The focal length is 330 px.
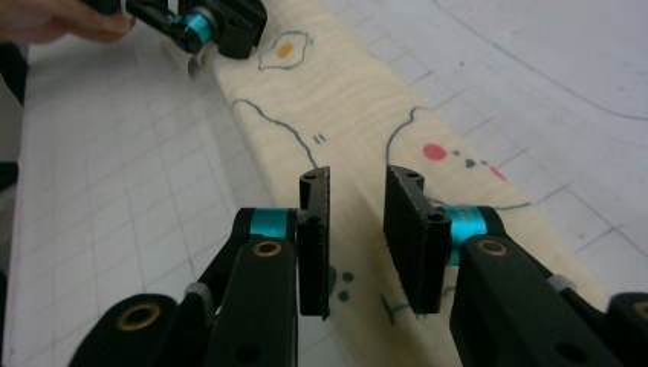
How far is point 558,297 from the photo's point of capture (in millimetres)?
52

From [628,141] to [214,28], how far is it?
181mm

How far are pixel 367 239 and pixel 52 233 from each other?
0.182m

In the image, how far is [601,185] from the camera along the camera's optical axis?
11.6 centimetres

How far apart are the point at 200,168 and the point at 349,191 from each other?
0.098 meters

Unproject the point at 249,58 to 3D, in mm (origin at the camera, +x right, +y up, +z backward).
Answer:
(-40, 67, -179)

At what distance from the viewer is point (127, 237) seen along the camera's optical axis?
16.4 centimetres

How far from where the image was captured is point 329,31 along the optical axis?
0.170 metres

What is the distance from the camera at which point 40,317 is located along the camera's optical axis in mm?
156

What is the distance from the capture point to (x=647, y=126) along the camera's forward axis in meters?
0.121

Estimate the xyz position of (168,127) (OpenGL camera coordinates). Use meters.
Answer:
(-0.091, 0.033, -0.195)

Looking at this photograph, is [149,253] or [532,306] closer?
[532,306]

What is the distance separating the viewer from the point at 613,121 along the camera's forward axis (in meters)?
0.125

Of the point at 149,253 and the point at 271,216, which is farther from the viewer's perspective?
the point at 149,253

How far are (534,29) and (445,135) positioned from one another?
9.6cm

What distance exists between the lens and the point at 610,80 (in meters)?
0.134

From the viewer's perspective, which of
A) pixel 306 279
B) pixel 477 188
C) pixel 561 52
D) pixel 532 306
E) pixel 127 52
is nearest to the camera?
pixel 532 306
